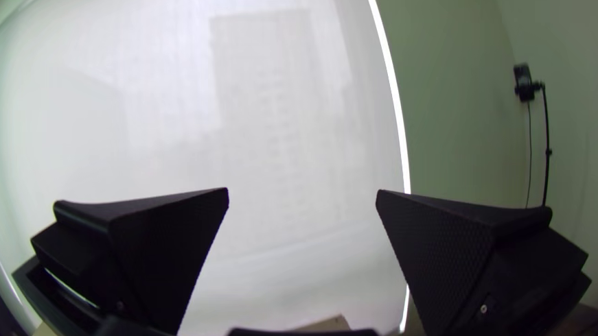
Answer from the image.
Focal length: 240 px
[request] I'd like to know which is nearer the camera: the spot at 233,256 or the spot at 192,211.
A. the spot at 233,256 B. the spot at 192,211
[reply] B
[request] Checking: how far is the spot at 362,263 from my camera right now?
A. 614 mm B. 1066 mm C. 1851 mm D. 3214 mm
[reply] A
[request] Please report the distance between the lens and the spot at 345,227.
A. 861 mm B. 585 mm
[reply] B
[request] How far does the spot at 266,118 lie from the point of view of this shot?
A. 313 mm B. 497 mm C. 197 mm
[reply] B
